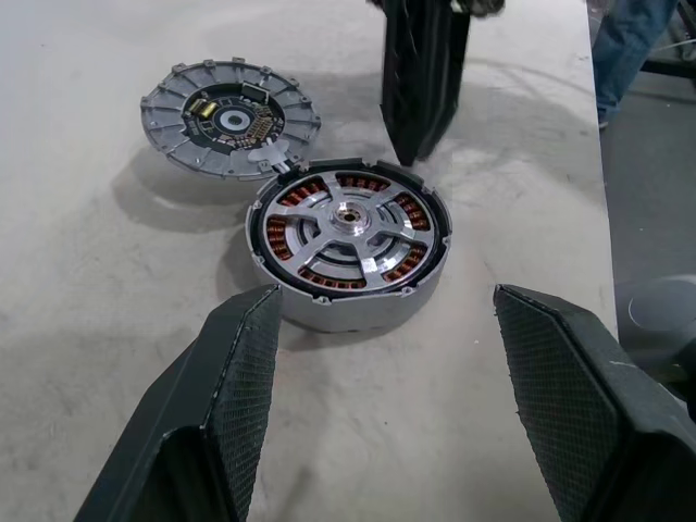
Question: Which is the closer of the two, the surface at (461,297) or the surface at (575,46)?
Answer: surface at (461,297)

Question: Please report the distance between the lens and the surface at (597,334). Measure in mm. Just the number.
Answer: 72

Question: Now determine: the surface at (345,149) or the surface at (287,350), which is farther from the camera?
Answer: surface at (345,149)

Question: Say which is nearer to the lens: the surface at (378,162) or the surface at (444,406).
Answer: surface at (444,406)

Question: Calculate the distance from the surface at (378,162) to the surface at (597,334). Measure in mm. Just the number.
Answer: 157

